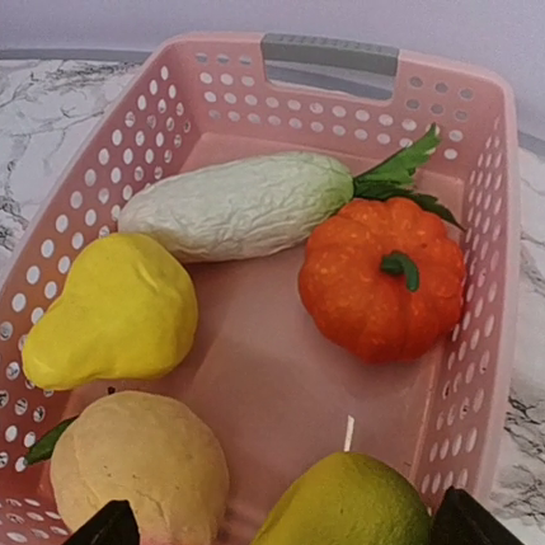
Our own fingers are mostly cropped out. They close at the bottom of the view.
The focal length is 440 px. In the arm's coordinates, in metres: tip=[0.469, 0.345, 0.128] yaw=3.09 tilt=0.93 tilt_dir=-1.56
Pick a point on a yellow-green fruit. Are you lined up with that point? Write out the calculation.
Yellow-green fruit: at (344, 534)
Where the gripper would land, going straight down: (297, 516)
Gap right in the picture ≈ 0.015 m
Gap up in the picture ≈ -0.007 m
Picture right, in the arm's axes = (cos(yaw), sin(yaw)) = (cos(3.09), sin(3.09)) = (-0.999, 0.052)
Picture up, in the arm's axes = (-sin(yaw), cos(yaw)) = (-0.052, -0.999)
Move = gap right × picture right + gap up × picture up = 0.015 × (-0.999, 0.052) + (-0.007) × (-0.052, -0.999) = (-0.015, 0.008) m
Target = tip + move = (0.469, 0.345) + (-0.015, 0.008) = (0.454, 0.353) m
Length of the move = √((-0.015)² + 0.008²) = 0.017 m
Lined up (within 0.02 m)? 0.017 < 0.02, so yes
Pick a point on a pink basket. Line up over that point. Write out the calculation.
Pink basket: at (478, 254)
Where the gripper would land, going straight down: (297, 516)
Gap right in the picture ≈ 0.090 m
Gap up in the picture ≈ 0.112 m
Picture right, in the arm's axes = (cos(yaw), sin(yaw)) = (cos(3.09), sin(3.09)) = (-0.999, 0.052)
Picture up, in the arm's axes = (-sin(yaw), cos(yaw)) = (-0.052, -0.999)
Move = gap right × picture right + gap up × picture up = 0.090 × (-0.999, 0.052) + 0.112 × (-0.052, -0.999) = (-0.096, -0.107) m
Target = tip + move = (0.469, 0.345) + (-0.096, -0.107) = (0.373, 0.238) m
Length of the move = √((-0.096)² + (-0.107)²) = 0.144 m
Lined up already (within 0.02 m)? 0.144 ≥ 0.02, so no
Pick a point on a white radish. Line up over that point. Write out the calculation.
White radish: at (236, 203)
Where the gripper would land, going straight down: (297, 516)
Gap right in the picture ≈ -0.028 m
Gap up in the picture ≈ 0.145 m
Picture right, in the arm's axes = (cos(yaw), sin(yaw)) = (cos(3.09), sin(3.09)) = (-0.999, 0.052)
Picture up, in the arm's axes = (-sin(yaw), cos(yaw)) = (-0.052, -0.999)
Move = gap right × picture right + gap up × picture up = -0.028 × (-0.999, 0.052) + 0.145 × (-0.052, -0.999) = (0.020, -0.146) m
Target = tip + move = (0.469, 0.345) + (0.020, -0.146) = (0.489, 0.199) m
Length of the move = √(0.020² + (-0.146)²) = 0.147 m
Lined up already (within 0.02 m)? 0.147 ≥ 0.02, so no
